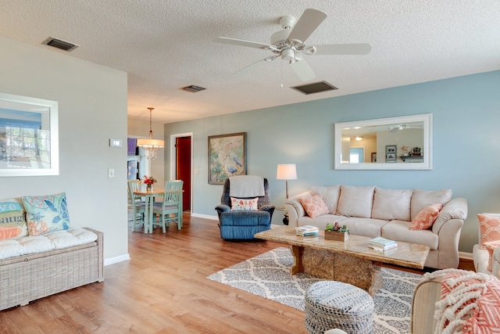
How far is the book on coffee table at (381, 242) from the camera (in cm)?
257.4
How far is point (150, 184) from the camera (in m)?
5.50
